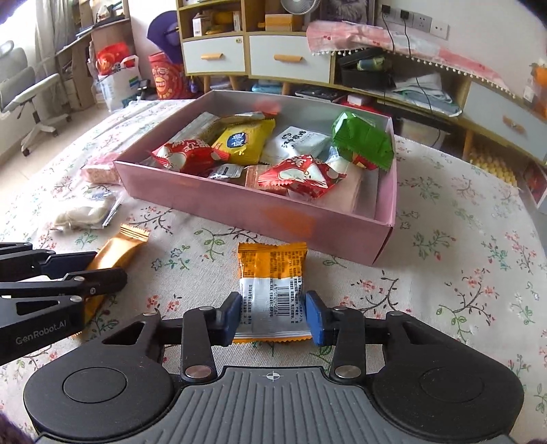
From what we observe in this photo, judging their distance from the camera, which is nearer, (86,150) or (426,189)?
(426,189)

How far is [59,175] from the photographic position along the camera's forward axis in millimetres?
284

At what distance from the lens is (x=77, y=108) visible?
1641mm

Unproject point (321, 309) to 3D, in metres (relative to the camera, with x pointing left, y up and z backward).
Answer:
(-0.018, -0.029, -0.095)

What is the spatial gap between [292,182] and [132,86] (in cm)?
183.9

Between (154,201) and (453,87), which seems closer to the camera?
(154,201)

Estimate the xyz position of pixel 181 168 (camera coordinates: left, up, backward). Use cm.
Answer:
(8.0, 5.8, -20.5)

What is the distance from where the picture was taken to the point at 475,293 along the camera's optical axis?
0.160 meters

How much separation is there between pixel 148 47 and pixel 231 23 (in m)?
0.815

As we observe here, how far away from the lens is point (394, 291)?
16.8 cm

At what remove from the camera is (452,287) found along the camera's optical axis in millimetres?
166

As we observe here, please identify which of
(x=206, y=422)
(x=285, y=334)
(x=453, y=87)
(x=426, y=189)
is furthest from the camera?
(x=453, y=87)

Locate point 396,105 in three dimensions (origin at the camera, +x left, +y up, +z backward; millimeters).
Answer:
(-479, 512, -821)

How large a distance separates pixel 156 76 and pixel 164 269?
5.049 feet

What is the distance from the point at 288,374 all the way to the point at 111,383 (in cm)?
4.5

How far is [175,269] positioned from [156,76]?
154.6 cm

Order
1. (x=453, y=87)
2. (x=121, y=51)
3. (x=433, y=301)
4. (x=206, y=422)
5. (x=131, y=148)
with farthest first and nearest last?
(x=121, y=51) → (x=453, y=87) → (x=131, y=148) → (x=433, y=301) → (x=206, y=422)

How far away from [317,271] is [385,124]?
0.698ft

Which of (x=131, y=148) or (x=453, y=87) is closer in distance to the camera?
(x=131, y=148)

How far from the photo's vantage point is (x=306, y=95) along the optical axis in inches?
38.50

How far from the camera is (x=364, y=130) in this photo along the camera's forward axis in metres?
0.202

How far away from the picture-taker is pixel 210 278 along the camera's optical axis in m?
0.179

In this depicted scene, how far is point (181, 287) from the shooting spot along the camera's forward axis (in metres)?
0.174
